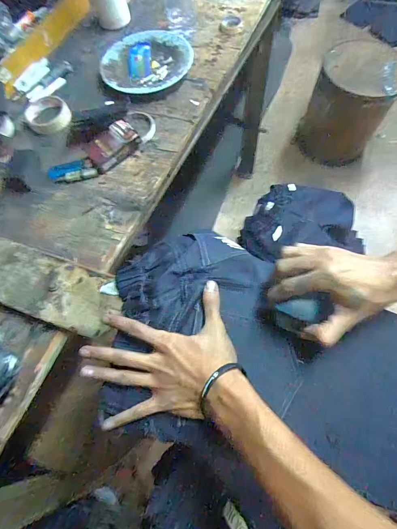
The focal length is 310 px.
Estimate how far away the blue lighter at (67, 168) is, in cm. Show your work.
Endpoints: (48, 175), (89, 162)
True size ≈ 8.1 cm
Apparent size = √((89 - 48)² + (175 - 162)²) = 43 px
Distance = focal length · true size / apparent size = 310 · 8.1 / 43 = 58.4 cm
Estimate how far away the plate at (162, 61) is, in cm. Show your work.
Endpoints: (99, 72), (194, 53)
True size ≈ 20.8 cm
Apparent size = √((194 - 99)² + (72 - 53)²) = 97 px
Distance = focal length · true size / apparent size = 310 · 20.8 / 97 = 66.5 cm
